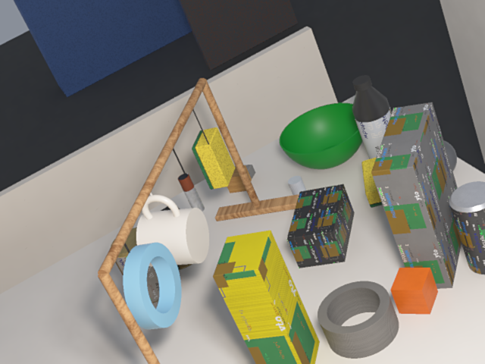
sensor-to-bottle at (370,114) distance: 1.6 meters
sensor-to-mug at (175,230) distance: 1.3 meters
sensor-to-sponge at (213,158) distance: 1.5 meters
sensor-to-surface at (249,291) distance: 1.2 meters
